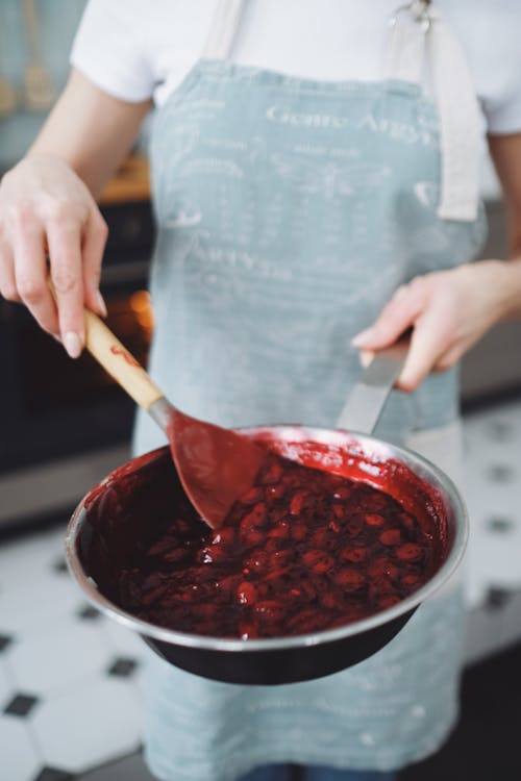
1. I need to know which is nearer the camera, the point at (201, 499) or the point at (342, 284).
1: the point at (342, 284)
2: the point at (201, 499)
2: the point at (201, 499)
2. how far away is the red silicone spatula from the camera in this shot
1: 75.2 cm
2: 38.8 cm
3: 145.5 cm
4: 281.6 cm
1: 75.2 cm
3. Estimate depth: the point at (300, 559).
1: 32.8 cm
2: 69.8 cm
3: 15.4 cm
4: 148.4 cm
2: 69.8 cm
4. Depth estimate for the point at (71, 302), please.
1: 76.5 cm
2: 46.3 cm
1: 76.5 cm
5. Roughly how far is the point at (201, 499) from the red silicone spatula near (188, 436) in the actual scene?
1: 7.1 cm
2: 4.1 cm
2: 4.1 cm
